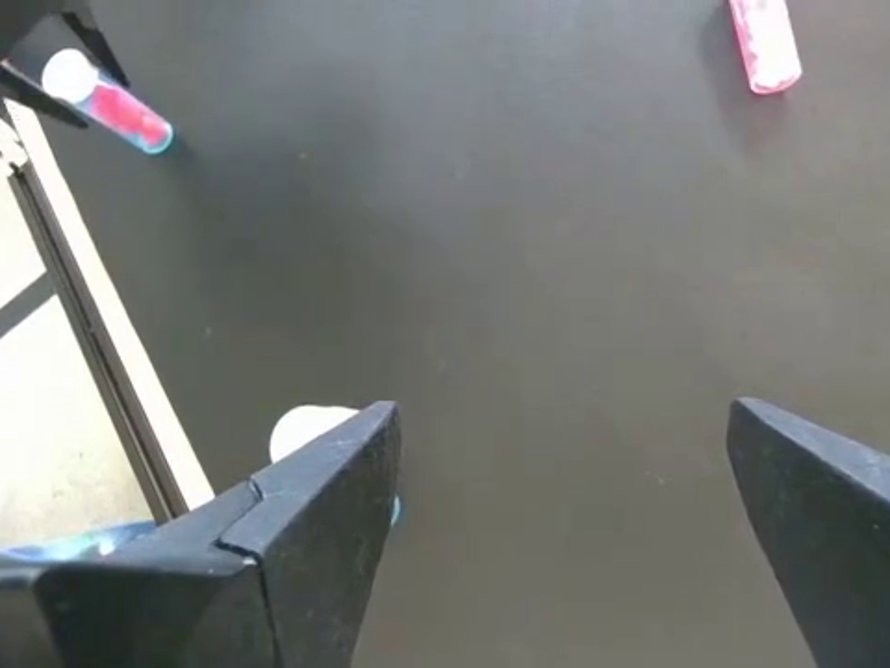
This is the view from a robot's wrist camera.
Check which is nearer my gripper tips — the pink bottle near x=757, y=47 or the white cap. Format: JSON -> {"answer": "pink bottle"}
